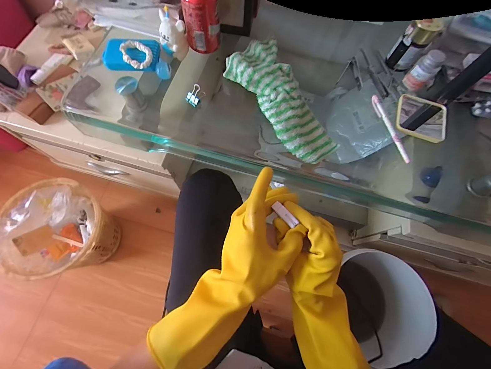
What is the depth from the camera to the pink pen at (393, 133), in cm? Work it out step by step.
Edges: (372, 95), (408, 163)
Physical size across the view ≈ 14.1 cm
Apparent size = √((408 - 372)² + (163 - 95)²) = 77 px
Focal length ≈ 230 px
Distance from the camera = focal length · physical size / apparent size = 230 · 14.1 / 77 = 42.1 cm
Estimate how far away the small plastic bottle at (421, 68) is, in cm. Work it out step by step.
Edges: (442, 51), (407, 90)
Physical size across the view ≈ 9.7 cm
Apparent size = √((442 - 407)² + (90 - 51)²) = 52 px
Distance from the camera = focal length · physical size / apparent size = 230 · 9.7 / 52 = 42.9 cm
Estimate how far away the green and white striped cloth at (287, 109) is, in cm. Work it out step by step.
Edges: (244, 49), (320, 161)
Physical size across the view ≈ 24.4 cm
Apparent size = √((320 - 244)² + (161 - 49)²) = 135 px
Distance from the camera = focal length · physical size / apparent size = 230 · 24.4 / 135 = 41.6 cm
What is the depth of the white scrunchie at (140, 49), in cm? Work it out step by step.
Edges: (120, 51), (151, 51)
Physical size across the view ≈ 5.8 cm
Apparent size = 151 - 120 = 31 px
Distance from the camera = focal length · physical size / apparent size = 230 · 5.8 / 31 = 43.0 cm
